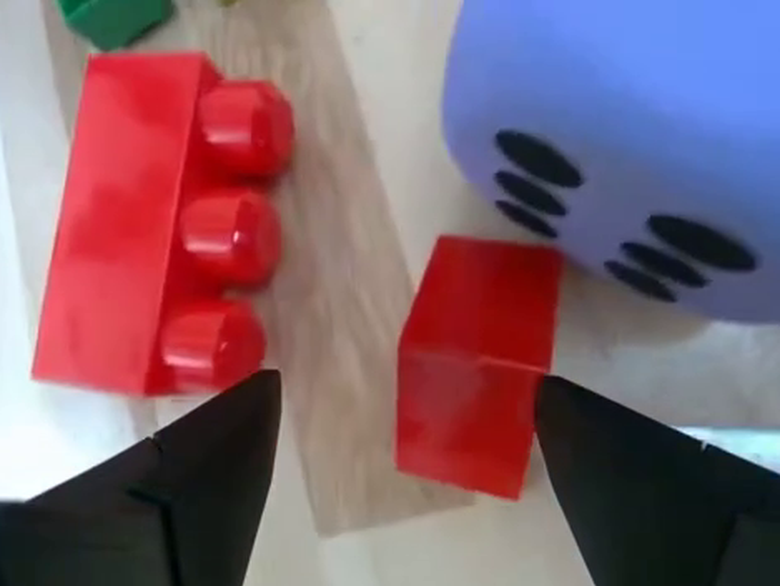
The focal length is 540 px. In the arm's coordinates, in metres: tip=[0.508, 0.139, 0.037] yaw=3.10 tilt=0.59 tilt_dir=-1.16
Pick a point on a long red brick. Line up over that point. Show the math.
Long red brick: at (150, 250)
Spot straight below the gripper: (418, 395)
Error right in the picture ~ -0.072 m
Error up in the picture ~ 0.037 m
Picture right, in the arm's axes = (cos(yaw), sin(yaw)) = (cos(3.10), sin(3.10)) = (-0.999, 0.042)
Picture up, in the arm's axes = (-sin(yaw), cos(yaw)) = (-0.042, -0.999)
Move = error right * picture right + error up * picture up = -0.072 * (-0.999, 0.042) + 0.037 * (-0.042, -0.999) = (0.070, -0.040) m
Goal = tip + move = (0.508, 0.139) + (0.070, -0.040) = (0.578, 0.099) m
Length of the move = sqrt(0.070**2 + (-0.040)**2) = 0.081 m
Lined up to begin with (within 0.02 m)? 0.081 >= 0.02, so no
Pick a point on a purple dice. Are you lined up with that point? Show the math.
Purple dice: at (674, 150)
Spot straight below the gripper: (418, 395)
Error right in the picture ~ 0.043 m
Error up in the picture ~ 0.032 m
Picture right, in the arm's axes = (cos(yaw), sin(yaw)) = (cos(3.10), sin(3.10)) = (-0.999, 0.042)
Picture up, in the arm's axes = (-sin(yaw), cos(yaw)) = (-0.042, -0.999)
Move = error right * picture right + error up * picture up = 0.043 * (-0.999, 0.042) + 0.032 * (-0.042, -0.999) = (-0.044, -0.030) m
Goal = tip + move = (0.508, 0.139) + (-0.044, -0.030) = (0.464, 0.109) m
Length of the move = sqrt((-0.044)**2 + (-0.030)**2) = 0.053 m
Lined up (within 0.02 m)? 0.053 >= 0.02, so no
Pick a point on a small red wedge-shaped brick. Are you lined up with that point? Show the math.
Small red wedge-shaped brick: at (473, 367)
Spot straight below the gripper: (418, 395)
Error right in the picture ~ 0.012 m
Error up in the picture ~ 0.005 m
Picture right, in the arm's axes = (cos(yaw), sin(yaw)) = (cos(3.10), sin(3.10)) = (-0.999, 0.042)
Picture up, in the arm's axes = (-sin(yaw), cos(yaw)) = (-0.042, -0.999)
Move = error right * picture right + error up * picture up = 0.012 * (-0.999, 0.042) + 0.005 * (-0.042, -0.999) = (-0.012, -0.004) m
Goal = tip + move = (0.508, 0.139) + (-0.012, -0.004) = (0.496, 0.135) m
Length of the move = sqrt((-0.012)**2 + (-0.004)**2) = 0.013 m
Lined up (within 0.02 m)? 0.013 < 0.02, so yes
